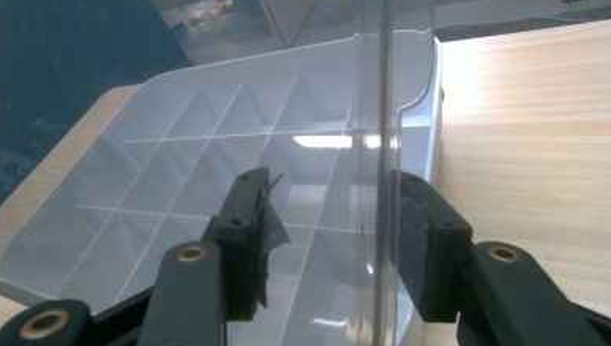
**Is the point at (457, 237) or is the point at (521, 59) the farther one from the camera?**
The point at (521, 59)

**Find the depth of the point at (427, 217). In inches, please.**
~3.2 inches

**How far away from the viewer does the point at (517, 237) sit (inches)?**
~8.6 inches

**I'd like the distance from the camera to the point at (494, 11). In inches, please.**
~47.4 inches

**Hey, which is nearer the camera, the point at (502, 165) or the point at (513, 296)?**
The point at (513, 296)

